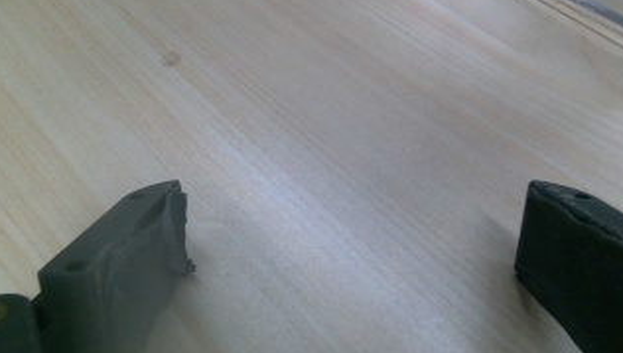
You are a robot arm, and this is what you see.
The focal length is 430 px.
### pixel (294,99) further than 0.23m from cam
no

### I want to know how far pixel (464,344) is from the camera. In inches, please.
3.7in

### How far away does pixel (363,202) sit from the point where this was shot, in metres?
0.111m

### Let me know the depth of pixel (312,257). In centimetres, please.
10.4cm

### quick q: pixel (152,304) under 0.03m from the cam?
no

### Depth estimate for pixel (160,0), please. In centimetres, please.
15.0cm

